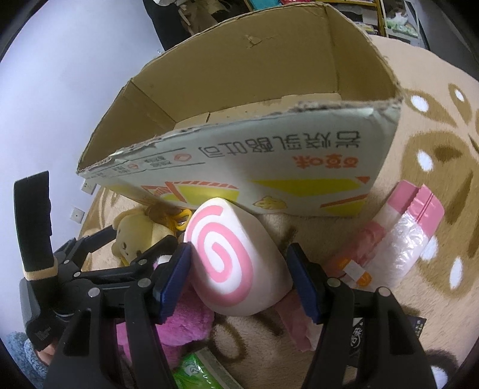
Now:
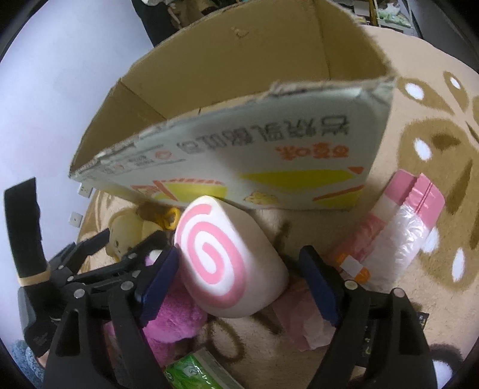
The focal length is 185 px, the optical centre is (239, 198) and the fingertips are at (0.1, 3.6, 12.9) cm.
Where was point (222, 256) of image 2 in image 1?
[230, 256]
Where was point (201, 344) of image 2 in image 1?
[203, 344]
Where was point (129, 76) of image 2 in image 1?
[140, 76]
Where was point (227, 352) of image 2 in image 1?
[229, 353]
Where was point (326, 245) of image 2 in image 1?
[329, 250]
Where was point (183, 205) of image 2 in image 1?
[193, 207]
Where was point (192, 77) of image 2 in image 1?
[203, 81]
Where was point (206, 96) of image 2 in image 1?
[216, 101]
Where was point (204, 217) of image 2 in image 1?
[215, 218]
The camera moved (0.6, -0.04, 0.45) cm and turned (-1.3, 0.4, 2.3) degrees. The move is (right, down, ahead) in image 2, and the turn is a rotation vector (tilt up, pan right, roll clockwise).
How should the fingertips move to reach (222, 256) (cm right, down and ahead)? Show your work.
Match in image 1: (230, 256)
Lens distortion: too large to triangulate
Depth ≈ 9.6 cm
Right of the camera ≈ -0.9 cm
Down from the camera ≈ 3.2 cm
From the fingertips = (right, down, depth) − fingertips = (-0.9, 3.2, 9.6) − (0.1, 3.6, 12.9) = (-1.0, -0.4, -3.3) cm
Is that point where the fingertips would close? maybe
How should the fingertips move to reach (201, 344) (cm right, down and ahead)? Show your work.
Match in image 1: (203, 344)
Lens distortion: too large to triangulate
Depth ≈ 13.0 cm
Right of the camera ≈ -3.5 cm
Down from the camera ≈ 13.6 cm
From the fingertips = (right, down, depth) − fingertips = (-3.5, 13.6, 13.0) − (0.1, 3.6, 12.9) = (-3.6, 10.0, 0.1) cm
Is that point where the fingertips would close? no
